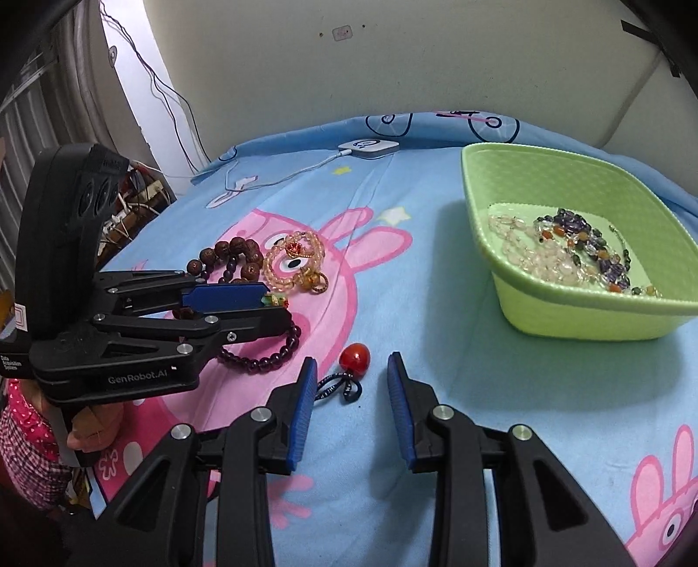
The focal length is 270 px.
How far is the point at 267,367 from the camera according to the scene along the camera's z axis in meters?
0.143

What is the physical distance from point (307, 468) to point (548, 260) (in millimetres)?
176

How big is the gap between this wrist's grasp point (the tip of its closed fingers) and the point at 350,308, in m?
0.043

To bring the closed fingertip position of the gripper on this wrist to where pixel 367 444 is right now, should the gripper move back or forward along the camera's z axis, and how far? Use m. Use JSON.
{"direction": "back", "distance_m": 0.026}

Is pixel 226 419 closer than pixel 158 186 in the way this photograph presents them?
Yes

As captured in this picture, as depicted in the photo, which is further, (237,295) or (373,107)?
(373,107)

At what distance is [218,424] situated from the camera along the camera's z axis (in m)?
0.125

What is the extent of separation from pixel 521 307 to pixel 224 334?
0.450 feet

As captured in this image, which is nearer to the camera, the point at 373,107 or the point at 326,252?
the point at 326,252

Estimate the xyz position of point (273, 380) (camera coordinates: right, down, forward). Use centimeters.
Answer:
(-4.3, 4.5, 13.8)

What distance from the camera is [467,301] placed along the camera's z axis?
0.141 m

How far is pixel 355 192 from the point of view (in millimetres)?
266

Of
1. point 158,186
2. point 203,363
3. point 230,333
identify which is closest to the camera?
point 203,363

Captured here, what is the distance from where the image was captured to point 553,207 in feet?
0.572

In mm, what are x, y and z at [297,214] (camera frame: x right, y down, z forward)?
(-56, -85, 264)

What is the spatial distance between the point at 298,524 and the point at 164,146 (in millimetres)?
852

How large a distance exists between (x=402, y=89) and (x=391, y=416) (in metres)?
0.410

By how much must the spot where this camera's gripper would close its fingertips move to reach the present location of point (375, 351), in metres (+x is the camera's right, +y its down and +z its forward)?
(0.011, -0.009, 0.006)

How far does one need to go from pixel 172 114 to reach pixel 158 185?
218mm

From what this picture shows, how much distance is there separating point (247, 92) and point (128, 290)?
1.736 ft

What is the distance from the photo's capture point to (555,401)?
0.292ft

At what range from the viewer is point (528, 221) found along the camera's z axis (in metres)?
0.168

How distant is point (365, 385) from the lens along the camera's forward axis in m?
0.124

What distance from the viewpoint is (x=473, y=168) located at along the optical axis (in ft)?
0.554

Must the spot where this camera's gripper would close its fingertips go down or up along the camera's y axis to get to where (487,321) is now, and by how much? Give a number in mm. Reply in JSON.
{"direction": "up", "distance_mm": 24}

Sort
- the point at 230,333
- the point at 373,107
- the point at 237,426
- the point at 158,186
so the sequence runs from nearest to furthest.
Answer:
the point at 237,426
the point at 230,333
the point at 373,107
the point at 158,186

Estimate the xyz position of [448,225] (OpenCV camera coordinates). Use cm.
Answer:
(7.5, -5.6, 19.2)
